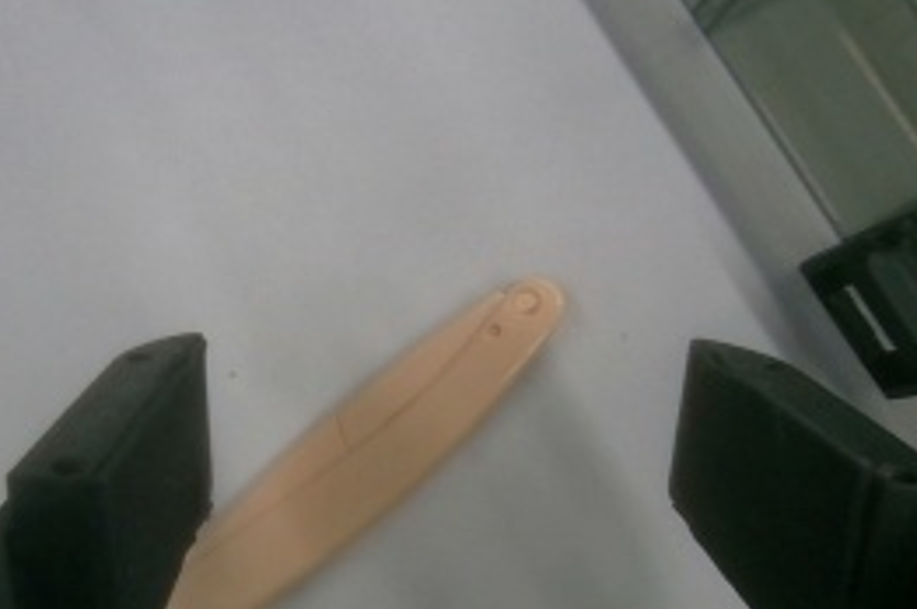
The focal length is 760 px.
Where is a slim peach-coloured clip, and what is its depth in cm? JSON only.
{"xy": [372, 449], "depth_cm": 12.3}
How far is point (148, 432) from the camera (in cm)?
7.6
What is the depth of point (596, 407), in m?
0.131
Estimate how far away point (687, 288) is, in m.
0.134
